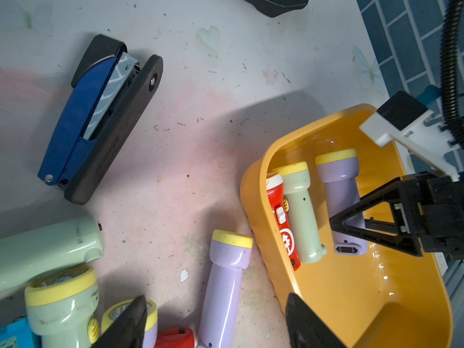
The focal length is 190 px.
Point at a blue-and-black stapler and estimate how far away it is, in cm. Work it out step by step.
Location: (115, 87)
Endpoints: (61, 189), (128, 54)
Apparent size = sqrt((128 - 61)^2 + (189 - 54)^2) = 151 px
Physical size ≈ 13.6 cm
Depth = focal length * physical size / apparent size = 190 * 13.6 / 151 = 17.1 cm
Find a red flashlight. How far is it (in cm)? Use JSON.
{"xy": [275, 186], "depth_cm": 21.9}
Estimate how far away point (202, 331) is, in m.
0.20
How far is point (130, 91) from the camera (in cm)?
18.2
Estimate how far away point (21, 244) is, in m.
0.14
